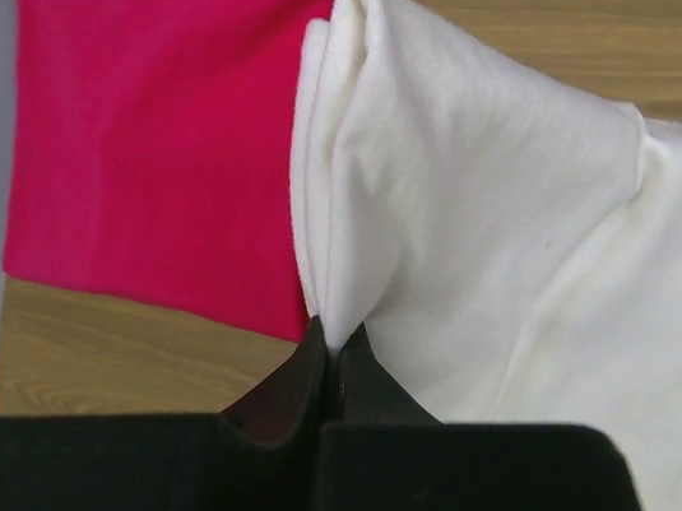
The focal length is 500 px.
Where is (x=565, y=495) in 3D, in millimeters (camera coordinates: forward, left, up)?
(29, -14, -14)

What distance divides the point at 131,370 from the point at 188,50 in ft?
0.694

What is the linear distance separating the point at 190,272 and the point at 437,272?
0.558ft

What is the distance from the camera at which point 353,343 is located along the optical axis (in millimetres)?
117

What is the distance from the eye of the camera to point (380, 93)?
14.2 centimetres

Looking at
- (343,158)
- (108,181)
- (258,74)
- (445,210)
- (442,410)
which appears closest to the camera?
(343,158)

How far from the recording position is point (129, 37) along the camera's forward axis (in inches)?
12.10

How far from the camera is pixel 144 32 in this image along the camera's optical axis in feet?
0.992

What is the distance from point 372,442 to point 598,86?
254mm

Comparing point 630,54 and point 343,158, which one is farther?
point 630,54

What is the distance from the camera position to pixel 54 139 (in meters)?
0.337

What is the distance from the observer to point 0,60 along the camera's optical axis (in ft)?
1.339

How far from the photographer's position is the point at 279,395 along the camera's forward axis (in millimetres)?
87

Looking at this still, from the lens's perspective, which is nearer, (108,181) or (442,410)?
(442,410)

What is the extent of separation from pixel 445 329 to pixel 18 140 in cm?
33.0

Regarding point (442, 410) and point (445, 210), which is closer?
point (445, 210)

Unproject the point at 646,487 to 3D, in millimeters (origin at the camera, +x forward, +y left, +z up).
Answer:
(213, -136, -103)

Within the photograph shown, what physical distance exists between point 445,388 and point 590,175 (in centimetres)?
10.2

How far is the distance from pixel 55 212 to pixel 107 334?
90mm

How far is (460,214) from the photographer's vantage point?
0.588 feet

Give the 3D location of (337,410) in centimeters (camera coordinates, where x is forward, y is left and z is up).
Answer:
(8.0, 0.1, -2.5)

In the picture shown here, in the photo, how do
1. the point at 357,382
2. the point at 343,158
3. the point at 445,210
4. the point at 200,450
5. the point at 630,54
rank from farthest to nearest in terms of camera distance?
the point at 630,54 > the point at 445,210 > the point at 343,158 > the point at 357,382 > the point at 200,450

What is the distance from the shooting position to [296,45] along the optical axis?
0.270m
